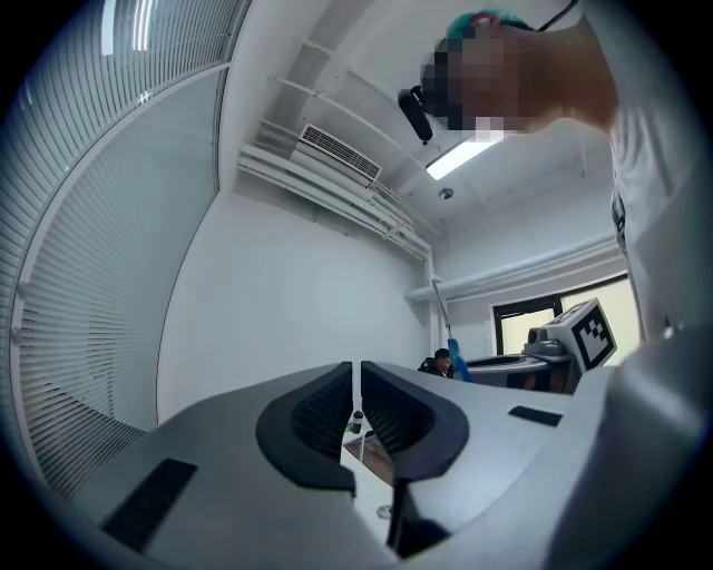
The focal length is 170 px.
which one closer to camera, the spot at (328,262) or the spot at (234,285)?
The spot at (234,285)

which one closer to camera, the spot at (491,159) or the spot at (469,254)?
The spot at (491,159)

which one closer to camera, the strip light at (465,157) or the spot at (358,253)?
The strip light at (465,157)

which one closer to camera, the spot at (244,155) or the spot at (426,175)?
The spot at (244,155)

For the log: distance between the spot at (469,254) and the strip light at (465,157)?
1.40 m

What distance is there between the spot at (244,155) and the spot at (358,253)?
1.75 m

